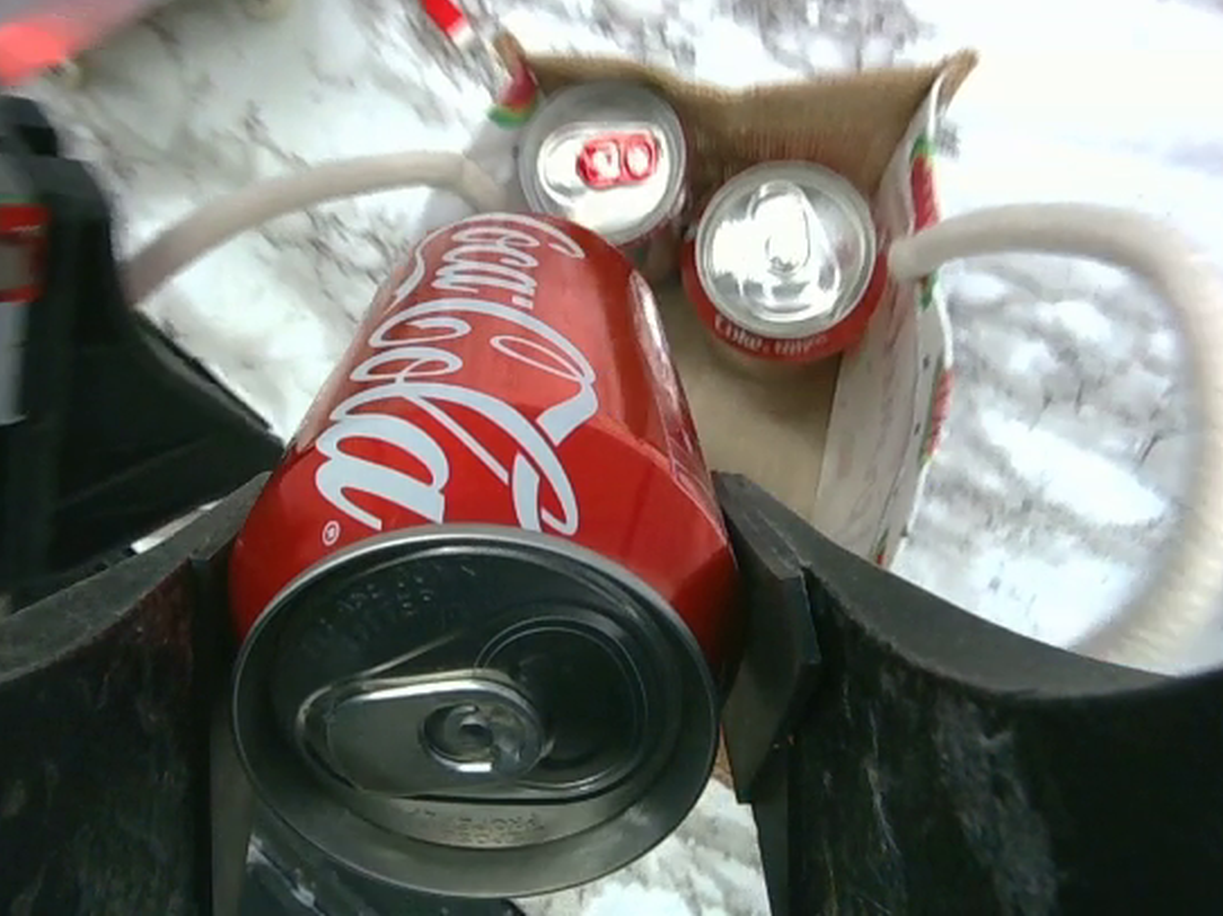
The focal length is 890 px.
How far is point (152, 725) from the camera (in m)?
0.032
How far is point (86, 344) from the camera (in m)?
0.189
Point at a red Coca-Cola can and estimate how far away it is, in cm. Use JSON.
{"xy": [481, 567], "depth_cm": 9.2}
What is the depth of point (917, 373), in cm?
25.3
